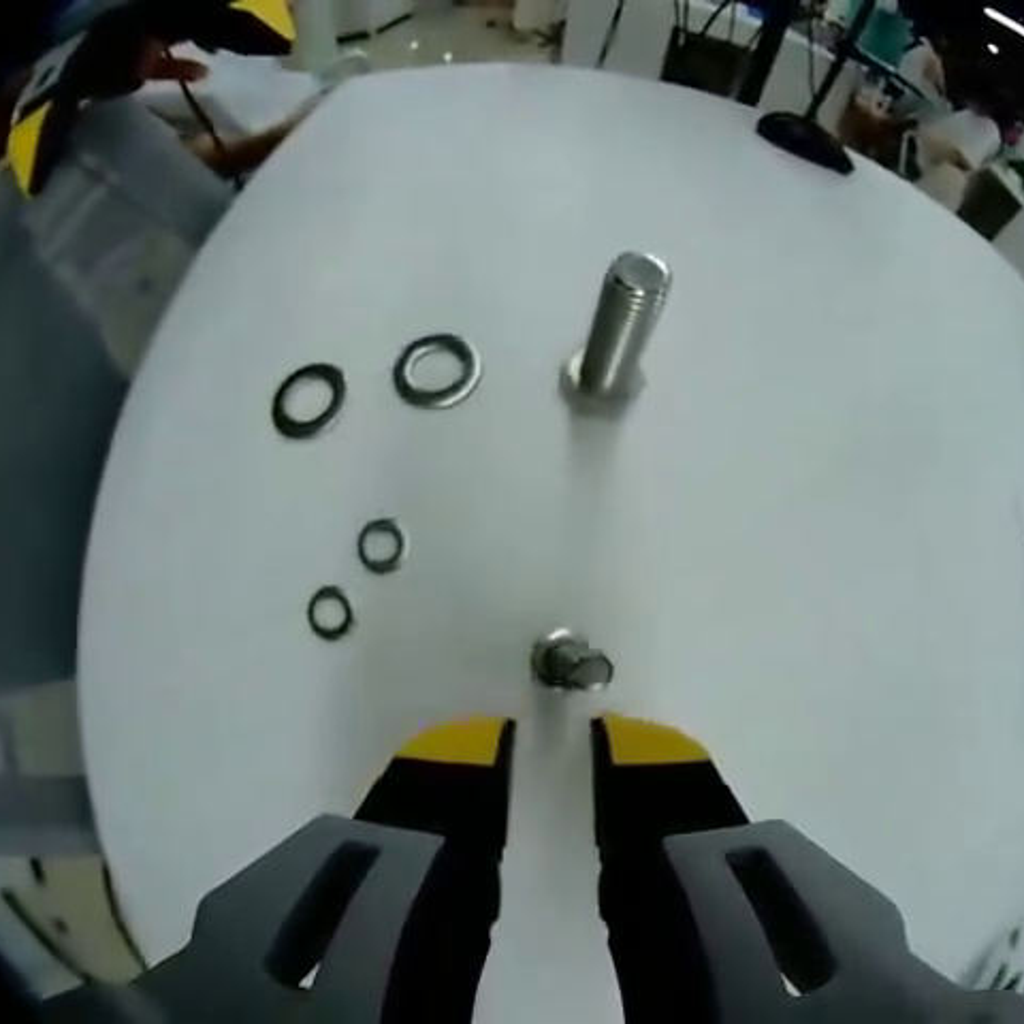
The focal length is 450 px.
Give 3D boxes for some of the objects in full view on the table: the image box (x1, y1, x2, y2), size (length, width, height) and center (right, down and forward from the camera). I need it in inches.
1. silver metal bolt: [561, 252, 672, 414], [1.1, 0.8, 2.6], [1.3, -2.2, 5.6] in

